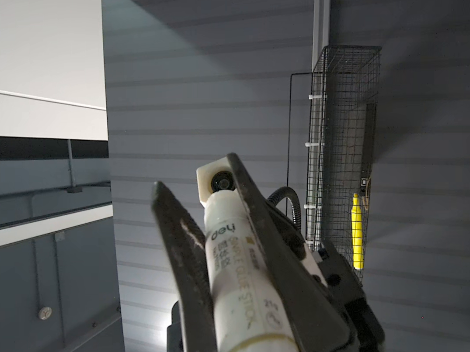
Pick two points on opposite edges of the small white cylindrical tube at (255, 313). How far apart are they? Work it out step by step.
Physical size ~ 2.4 cm
Edges: (213, 318), (284, 310)
Apparent size = sqrt((284 - 213)**2 + (318 - 310)**2) = 71 px
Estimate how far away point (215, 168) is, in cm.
20.0
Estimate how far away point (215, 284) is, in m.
0.111
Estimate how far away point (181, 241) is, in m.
0.102
